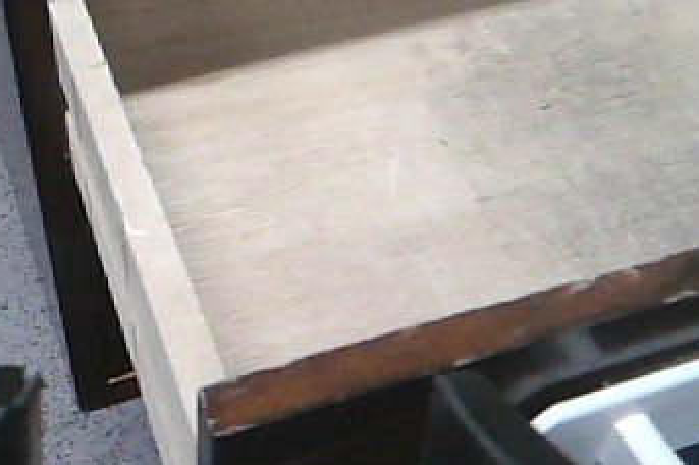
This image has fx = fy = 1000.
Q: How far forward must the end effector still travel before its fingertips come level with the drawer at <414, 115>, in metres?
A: 0.206m.
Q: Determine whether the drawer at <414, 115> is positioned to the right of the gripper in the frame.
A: Yes.
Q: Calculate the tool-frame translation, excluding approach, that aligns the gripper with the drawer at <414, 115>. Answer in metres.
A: Right by 0.060m, down by 0.028m.
